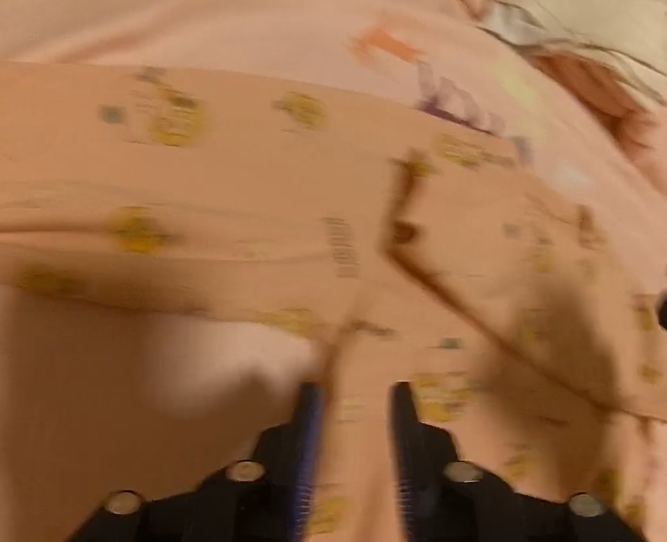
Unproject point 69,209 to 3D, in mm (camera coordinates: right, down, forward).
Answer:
(-102, -25, 134)

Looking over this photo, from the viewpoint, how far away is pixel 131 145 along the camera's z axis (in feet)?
0.504

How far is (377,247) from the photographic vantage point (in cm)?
20.1

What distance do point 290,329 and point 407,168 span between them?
0.395 feet

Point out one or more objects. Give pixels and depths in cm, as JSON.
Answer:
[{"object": "pyjamas", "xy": [232, 206], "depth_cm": 17.0}, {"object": "sheet", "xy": [32, 434], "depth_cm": 10.5}]

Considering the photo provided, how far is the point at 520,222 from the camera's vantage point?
27.0 centimetres

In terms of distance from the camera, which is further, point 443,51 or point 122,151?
point 443,51

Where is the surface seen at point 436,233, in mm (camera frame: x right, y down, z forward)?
(58, -21, 224)

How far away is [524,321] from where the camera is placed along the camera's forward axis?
0.779ft

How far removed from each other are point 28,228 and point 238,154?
3.84 inches

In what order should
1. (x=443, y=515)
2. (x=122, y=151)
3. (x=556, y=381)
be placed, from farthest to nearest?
(x=556, y=381)
(x=122, y=151)
(x=443, y=515)

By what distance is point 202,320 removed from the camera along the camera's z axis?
14.9 cm

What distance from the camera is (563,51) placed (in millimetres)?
339

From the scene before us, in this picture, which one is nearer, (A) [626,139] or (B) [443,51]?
(B) [443,51]

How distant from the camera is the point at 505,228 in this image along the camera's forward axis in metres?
0.259

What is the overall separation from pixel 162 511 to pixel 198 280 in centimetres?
9.8

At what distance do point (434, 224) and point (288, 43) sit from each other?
5.38 inches

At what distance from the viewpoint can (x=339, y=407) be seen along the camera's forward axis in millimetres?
165
